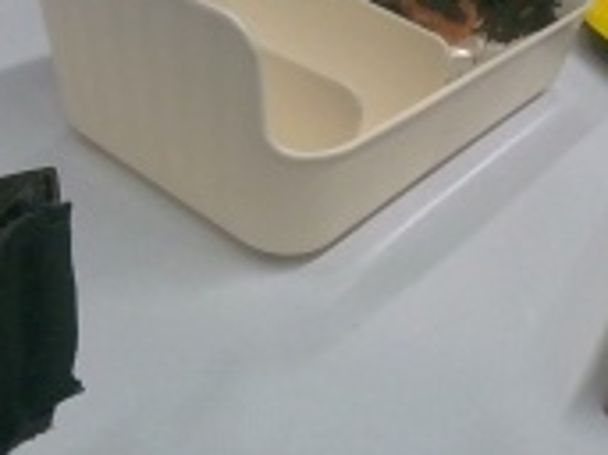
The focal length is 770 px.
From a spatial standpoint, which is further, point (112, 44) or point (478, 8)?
point (478, 8)

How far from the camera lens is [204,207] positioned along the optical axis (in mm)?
272

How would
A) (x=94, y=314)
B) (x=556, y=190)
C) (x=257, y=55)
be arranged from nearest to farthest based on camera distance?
(x=257, y=55) < (x=94, y=314) < (x=556, y=190)

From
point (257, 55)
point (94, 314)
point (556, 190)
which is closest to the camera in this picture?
point (257, 55)

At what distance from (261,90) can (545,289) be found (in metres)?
0.13

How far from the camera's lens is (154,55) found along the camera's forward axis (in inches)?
9.45

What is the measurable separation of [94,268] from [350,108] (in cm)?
9.9

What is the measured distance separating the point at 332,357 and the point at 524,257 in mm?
89

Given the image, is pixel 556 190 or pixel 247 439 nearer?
pixel 247 439

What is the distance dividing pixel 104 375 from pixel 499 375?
11.8 cm

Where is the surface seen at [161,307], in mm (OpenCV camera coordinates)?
(-44, 25, 250)

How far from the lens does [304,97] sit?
0.25m

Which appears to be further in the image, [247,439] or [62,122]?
[62,122]

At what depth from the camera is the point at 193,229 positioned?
279 mm

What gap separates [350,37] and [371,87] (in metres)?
0.02

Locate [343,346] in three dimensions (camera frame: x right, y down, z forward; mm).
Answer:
(13, 37, 244)

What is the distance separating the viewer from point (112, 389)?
8.86 inches

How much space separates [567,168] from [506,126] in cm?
3.7

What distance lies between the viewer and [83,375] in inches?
8.97

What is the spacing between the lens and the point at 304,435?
21.8 cm

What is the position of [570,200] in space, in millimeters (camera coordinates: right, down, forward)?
(111, -11, 312)

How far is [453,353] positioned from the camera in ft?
0.80

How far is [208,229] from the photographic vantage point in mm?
280
